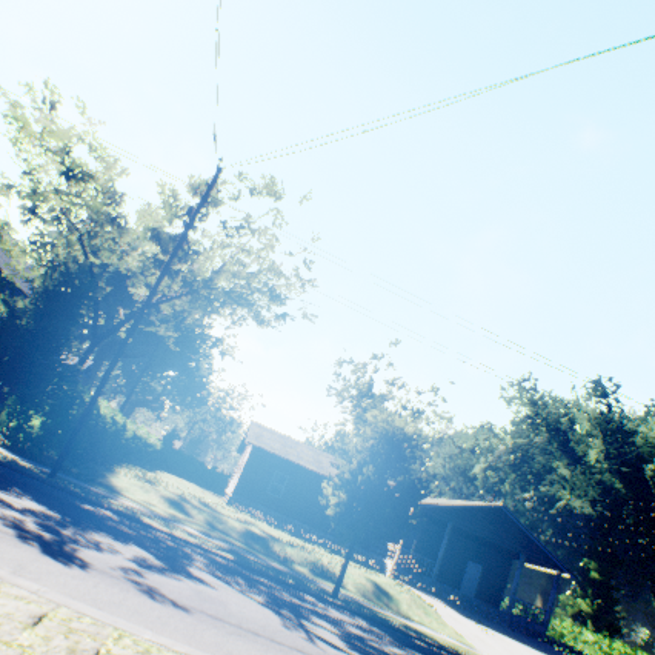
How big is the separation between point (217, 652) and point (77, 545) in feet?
12.0

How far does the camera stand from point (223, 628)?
680 cm

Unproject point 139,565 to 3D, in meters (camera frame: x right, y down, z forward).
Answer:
(-3.41, 4.31, 8.37)

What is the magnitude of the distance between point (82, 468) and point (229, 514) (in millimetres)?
7596

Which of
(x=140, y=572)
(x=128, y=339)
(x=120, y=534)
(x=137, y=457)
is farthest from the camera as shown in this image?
(x=137, y=457)

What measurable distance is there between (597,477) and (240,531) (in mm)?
62956

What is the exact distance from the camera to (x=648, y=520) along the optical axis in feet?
211

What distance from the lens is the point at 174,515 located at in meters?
18.4

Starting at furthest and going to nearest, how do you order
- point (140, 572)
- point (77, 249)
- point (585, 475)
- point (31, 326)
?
point (585, 475) > point (77, 249) > point (31, 326) > point (140, 572)

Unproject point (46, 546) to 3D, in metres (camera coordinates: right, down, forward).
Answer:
(-4.25, 3.33, 6.97)

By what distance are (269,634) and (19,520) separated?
462cm

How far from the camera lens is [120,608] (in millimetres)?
5726

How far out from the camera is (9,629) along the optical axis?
3.87 m

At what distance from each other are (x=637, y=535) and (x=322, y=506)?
196 ft

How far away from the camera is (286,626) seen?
8.60m

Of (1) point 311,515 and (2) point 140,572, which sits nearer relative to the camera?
(2) point 140,572

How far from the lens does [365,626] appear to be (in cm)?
1248

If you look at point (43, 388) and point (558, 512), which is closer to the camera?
point (43, 388)

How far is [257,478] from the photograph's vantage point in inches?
1270

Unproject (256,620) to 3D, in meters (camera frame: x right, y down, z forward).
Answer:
(-1.25, 5.09, 8.07)

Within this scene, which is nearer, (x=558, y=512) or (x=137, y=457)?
(x=137, y=457)

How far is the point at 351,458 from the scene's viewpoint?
15.7 meters

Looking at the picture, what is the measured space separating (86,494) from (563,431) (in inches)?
3118
